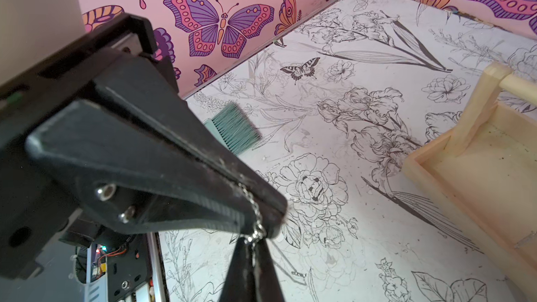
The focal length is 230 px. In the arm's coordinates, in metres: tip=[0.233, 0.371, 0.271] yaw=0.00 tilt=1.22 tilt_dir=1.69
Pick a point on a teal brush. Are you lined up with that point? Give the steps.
Teal brush: at (234, 128)
Where the gripper would land, going straight down: (251, 251)
Offset right in the picture: about -0.114 m
Offset up in the picture: about 0.280 m
Picture right, in the arm's axes = (cos(yaw), sin(yaw)) = (cos(0.00), sin(0.00)) = (1.000, 0.000)
Picture up, in the arm's axes = (-sin(yaw), cos(yaw)) = (0.000, 1.000)
Move = offset right * picture right + offset up * picture up = -0.114 * (1.000, 0.000) + 0.280 * (0.000, 1.000) = (-0.114, 0.280) m
Goal = tip + move = (0.233, 0.371) + (-0.114, 0.280) = (0.119, 0.651) m
Length of the move = sqrt((-0.114)^2 + 0.280^2) = 0.302 m
Lined up (within 0.02 m)? 0.302 >= 0.02, so no
